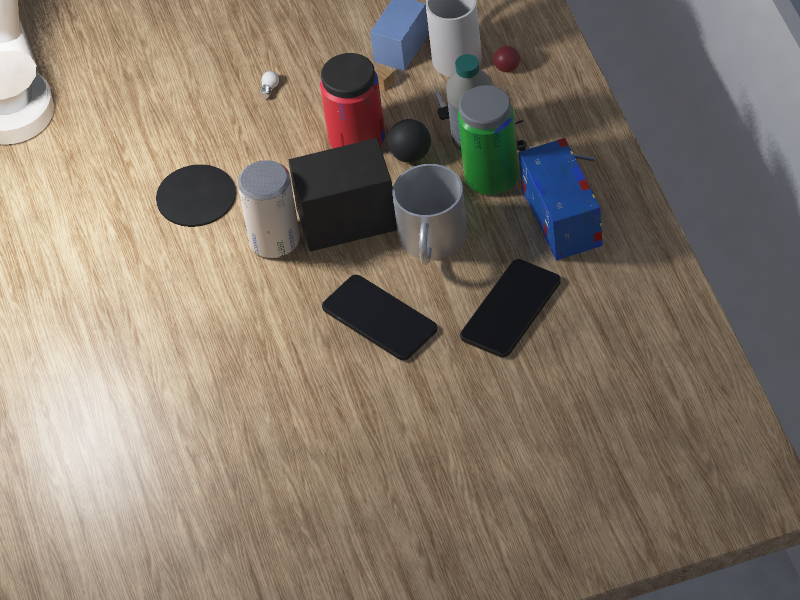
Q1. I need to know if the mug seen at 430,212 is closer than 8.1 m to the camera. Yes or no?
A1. yes

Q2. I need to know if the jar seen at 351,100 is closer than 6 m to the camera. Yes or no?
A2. yes

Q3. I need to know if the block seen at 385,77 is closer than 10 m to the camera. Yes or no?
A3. yes

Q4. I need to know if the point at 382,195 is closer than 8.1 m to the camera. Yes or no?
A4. yes

